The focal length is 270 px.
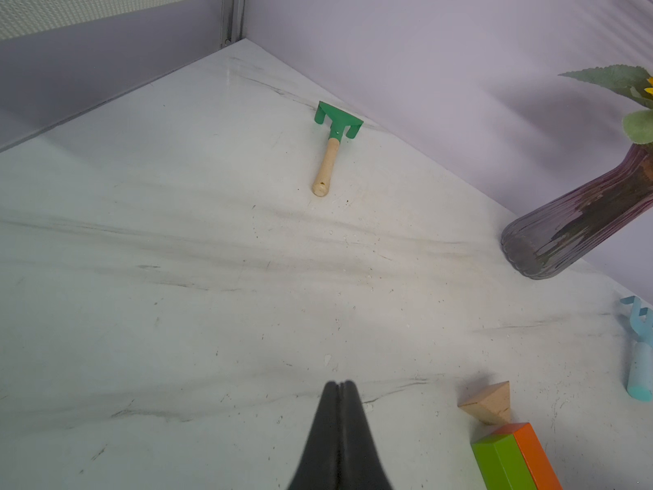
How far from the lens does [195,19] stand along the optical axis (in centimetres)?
43.8

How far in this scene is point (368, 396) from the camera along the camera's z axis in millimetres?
259

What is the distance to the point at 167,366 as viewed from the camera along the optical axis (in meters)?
0.22

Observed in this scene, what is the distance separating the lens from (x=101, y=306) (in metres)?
0.23

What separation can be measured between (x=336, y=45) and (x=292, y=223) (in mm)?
352

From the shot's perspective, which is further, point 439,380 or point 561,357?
point 561,357

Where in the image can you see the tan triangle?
[489, 400]

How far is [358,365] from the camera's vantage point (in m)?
0.27

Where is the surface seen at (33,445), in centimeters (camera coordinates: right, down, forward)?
(-18.0, 11.5, 18.1)

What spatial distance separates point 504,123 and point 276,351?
0.50m

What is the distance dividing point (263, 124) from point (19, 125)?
24.9cm

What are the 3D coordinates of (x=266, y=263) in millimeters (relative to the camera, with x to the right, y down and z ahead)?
(-62, 18, 295)

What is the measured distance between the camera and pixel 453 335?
1.075ft

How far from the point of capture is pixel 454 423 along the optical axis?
272 millimetres

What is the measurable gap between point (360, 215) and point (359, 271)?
8.3cm

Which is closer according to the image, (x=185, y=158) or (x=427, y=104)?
(x=185, y=158)

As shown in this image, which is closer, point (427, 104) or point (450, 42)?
point (450, 42)

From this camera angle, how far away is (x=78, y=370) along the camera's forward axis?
206 millimetres
